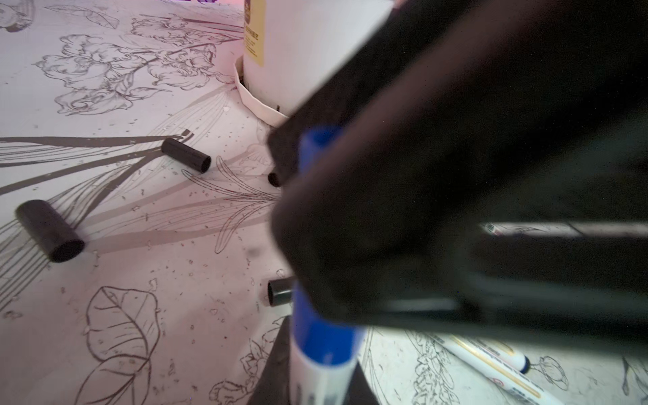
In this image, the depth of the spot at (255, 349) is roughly 121mm.
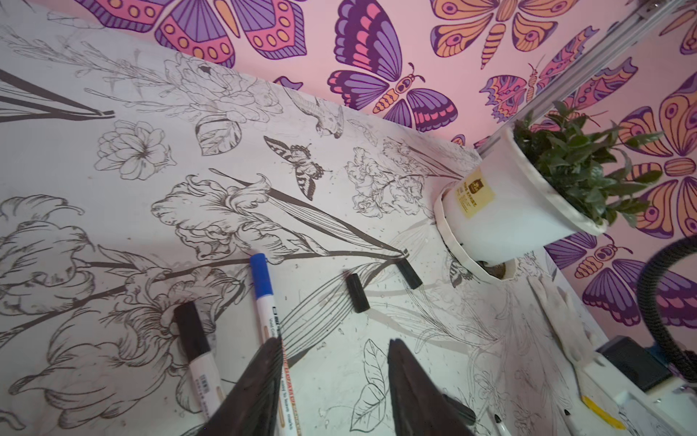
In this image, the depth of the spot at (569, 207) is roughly 269mm.
